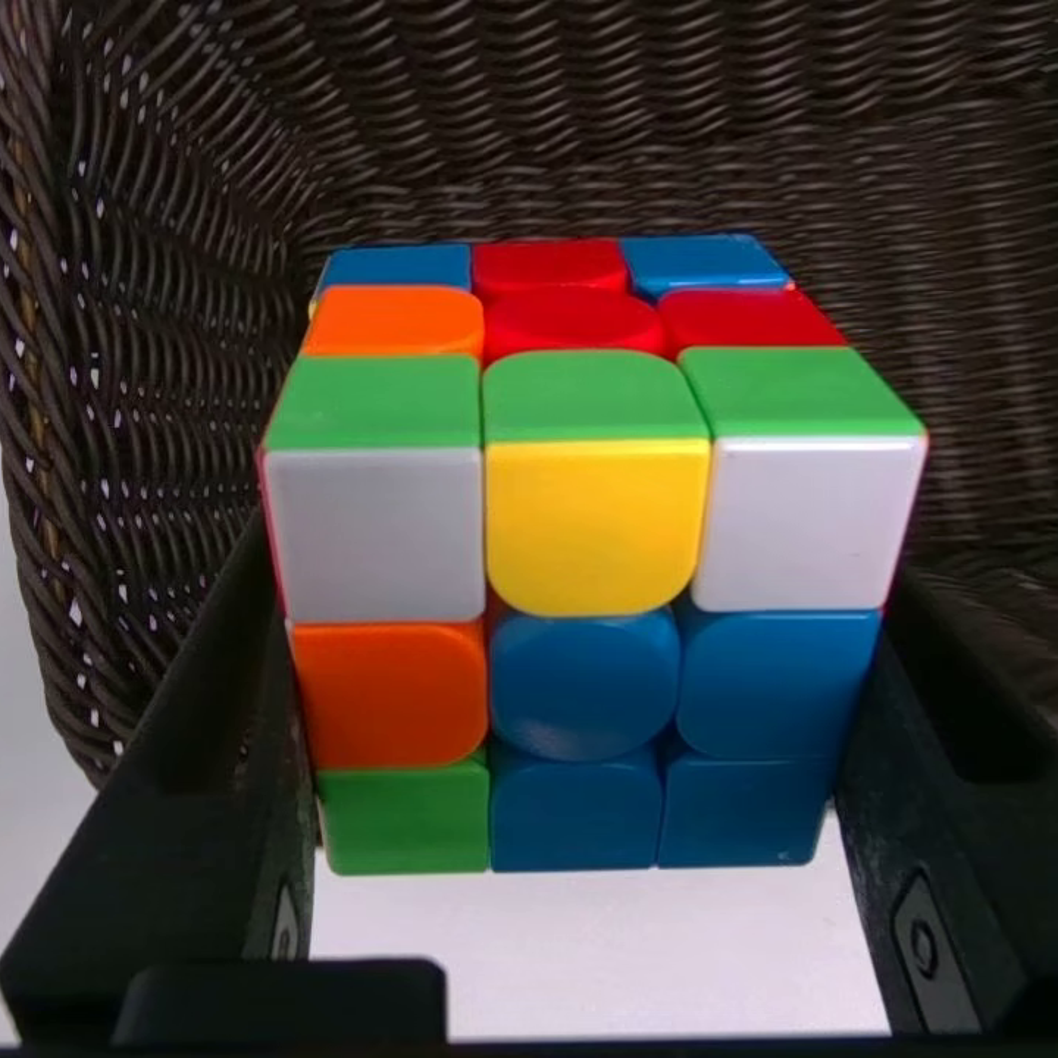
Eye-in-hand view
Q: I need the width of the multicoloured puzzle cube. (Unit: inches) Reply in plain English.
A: A grasp on the multicoloured puzzle cube requires a jaw opening of about 2.4 inches.
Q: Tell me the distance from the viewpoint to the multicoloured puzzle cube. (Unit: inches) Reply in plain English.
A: From the viewpoint of this photo, the multicoloured puzzle cube is 3.3 inches away.
